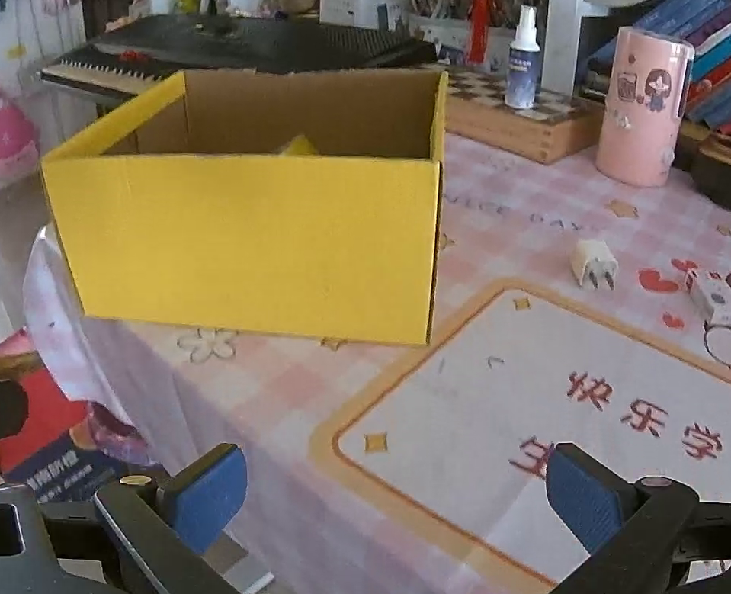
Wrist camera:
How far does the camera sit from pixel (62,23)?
approx. 213.4 cm
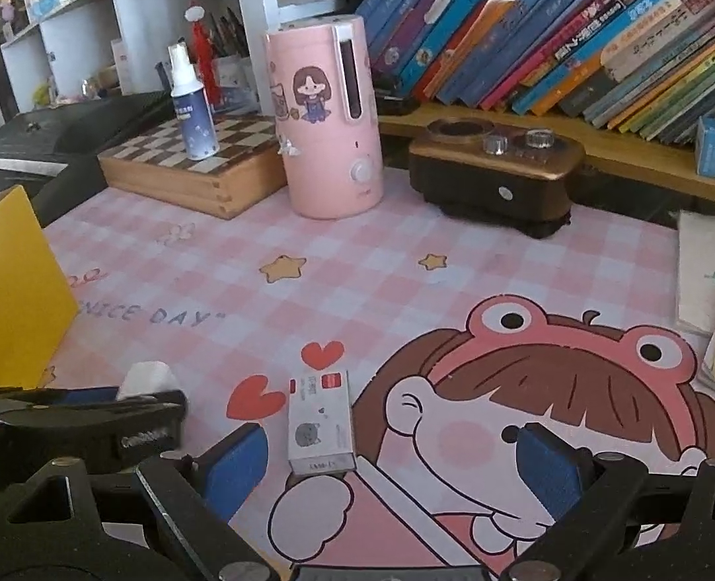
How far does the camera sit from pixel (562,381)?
approx. 24.6 cm
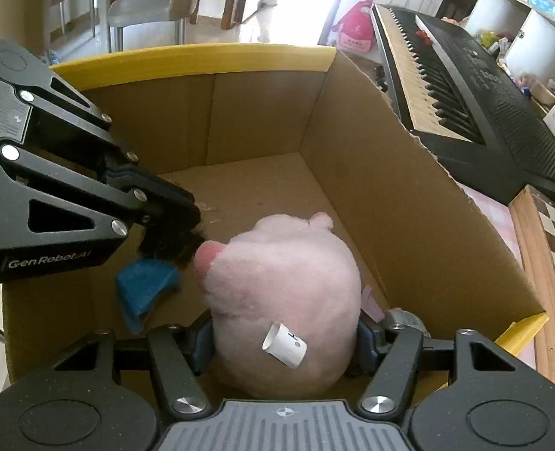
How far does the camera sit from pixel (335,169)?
approx. 26.6 cm
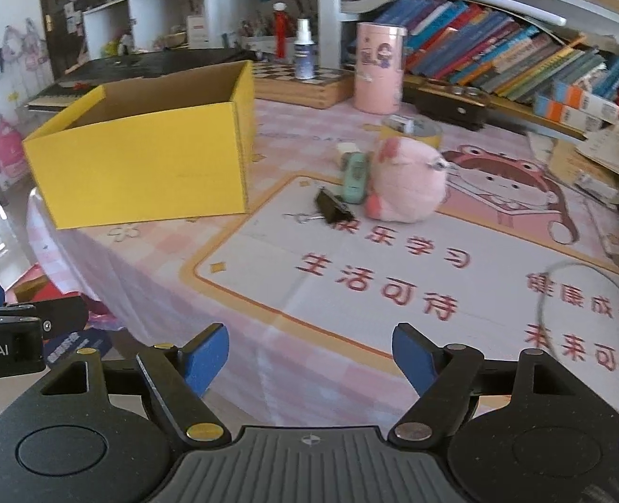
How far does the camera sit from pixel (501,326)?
approx. 24.7 cm
